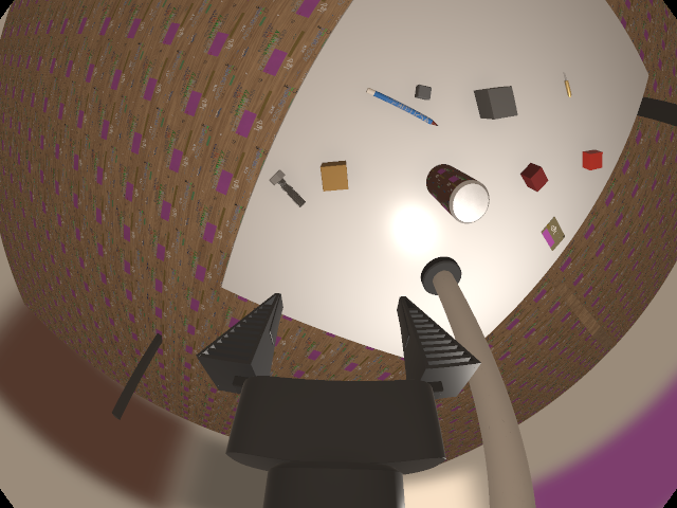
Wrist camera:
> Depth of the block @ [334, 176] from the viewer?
0.390 m.
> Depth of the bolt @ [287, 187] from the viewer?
0.425 m.
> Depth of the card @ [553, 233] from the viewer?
0.466 m.
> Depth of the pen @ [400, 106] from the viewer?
0.357 m.
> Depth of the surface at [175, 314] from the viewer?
1.633 m.
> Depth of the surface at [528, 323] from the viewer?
1.622 m.
